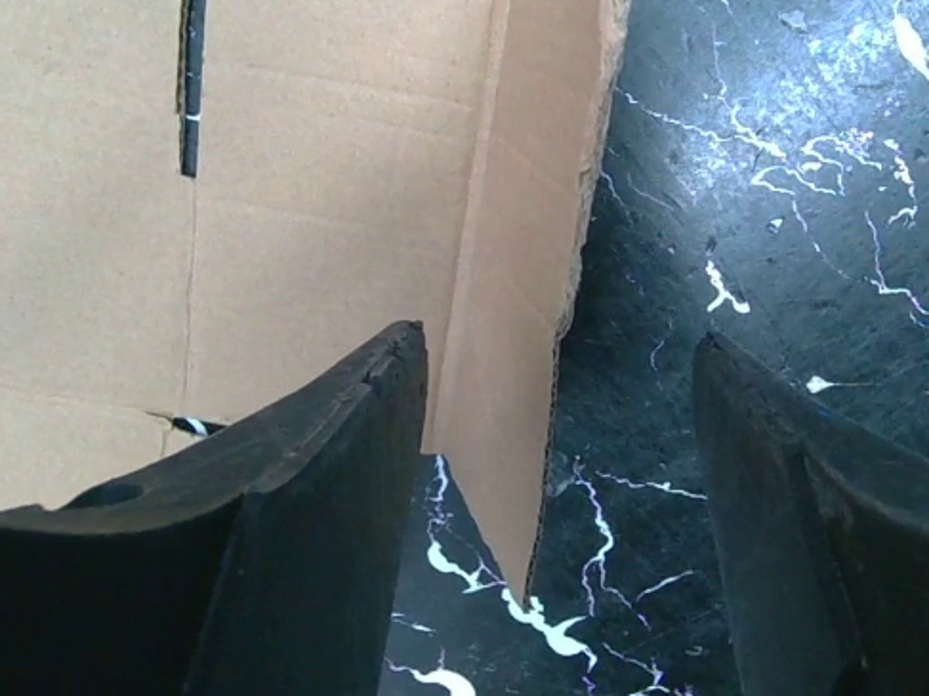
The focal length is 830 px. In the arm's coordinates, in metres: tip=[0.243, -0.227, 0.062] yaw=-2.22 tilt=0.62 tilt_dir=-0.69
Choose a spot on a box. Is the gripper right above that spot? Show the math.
Box: pixel (46, 296)
Where the gripper would land: (555, 346)
Offset right in the picture ≈ -0.120 m
Offset up in the picture ≈ -0.004 m
Picture right, in the arm's axes = (cos(yaw), sin(yaw)) = (cos(-2.22), sin(-2.22)) = (-0.605, -0.797)
Picture up, in the arm's axes = (-sin(yaw), cos(yaw)) = (0.797, -0.605)
Move = offset right * picture right + offset up * picture up = -0.120 * (-0.605, -0.797) + (-0.004) * (0.797, -0.605) = (0.069, 0.098) m
Goal = tip + move = (0.243, -0.227) + (0.069, 0.098) = (0.312, -0.129) m
Distance to move = sqrt(0.069^2 + 0.098^2) = 0.120 m
Lined up (within 0.02 m)? 0.120 >= 0.02, so no
